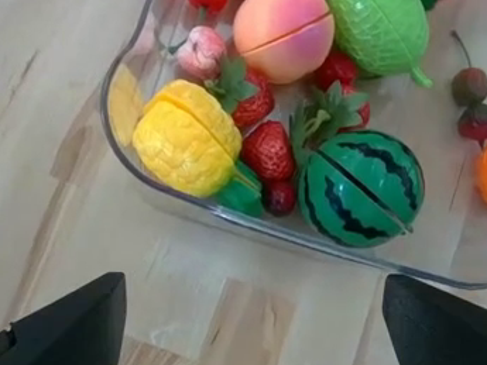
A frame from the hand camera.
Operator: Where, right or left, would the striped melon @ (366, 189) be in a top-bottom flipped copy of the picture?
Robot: Right
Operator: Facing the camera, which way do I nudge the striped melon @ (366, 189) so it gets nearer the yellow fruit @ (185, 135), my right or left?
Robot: Right
